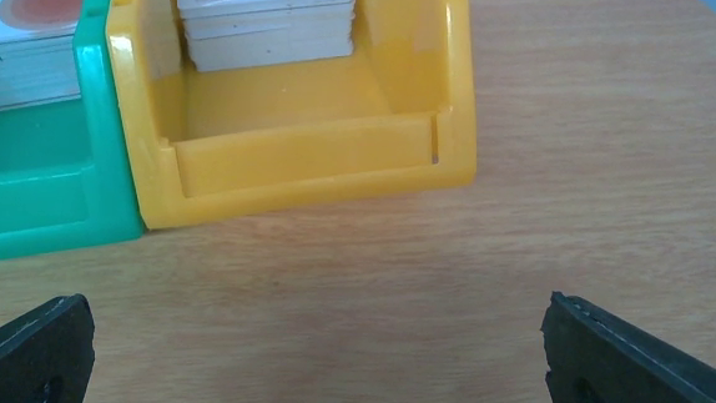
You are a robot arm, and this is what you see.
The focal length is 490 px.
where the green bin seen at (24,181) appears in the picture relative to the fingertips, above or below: Above.
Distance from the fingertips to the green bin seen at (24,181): 11.7 cm.
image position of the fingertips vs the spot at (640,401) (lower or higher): Higher.
